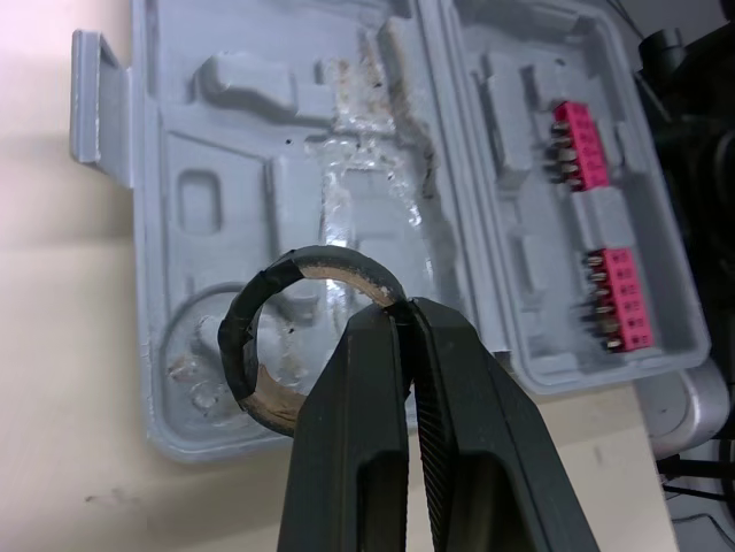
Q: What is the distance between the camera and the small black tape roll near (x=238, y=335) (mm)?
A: 89
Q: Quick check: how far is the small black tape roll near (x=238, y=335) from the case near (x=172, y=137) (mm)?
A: 97
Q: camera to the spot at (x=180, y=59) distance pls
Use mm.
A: 166
